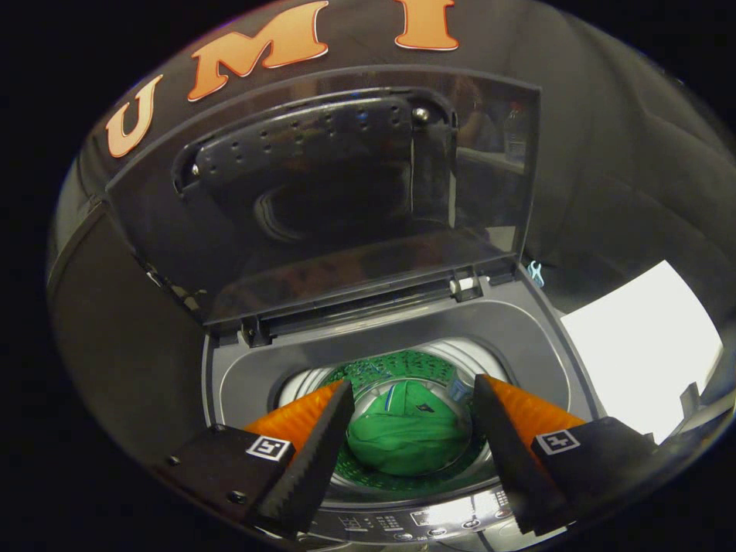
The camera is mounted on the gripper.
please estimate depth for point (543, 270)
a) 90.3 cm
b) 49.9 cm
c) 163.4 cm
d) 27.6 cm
a
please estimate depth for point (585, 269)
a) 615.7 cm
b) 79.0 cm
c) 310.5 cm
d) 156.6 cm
b
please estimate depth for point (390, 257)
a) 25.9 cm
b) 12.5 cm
a
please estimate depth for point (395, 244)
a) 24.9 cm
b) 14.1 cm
a
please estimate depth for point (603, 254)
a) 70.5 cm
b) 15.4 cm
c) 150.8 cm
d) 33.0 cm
a
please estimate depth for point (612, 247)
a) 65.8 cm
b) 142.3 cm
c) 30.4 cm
a
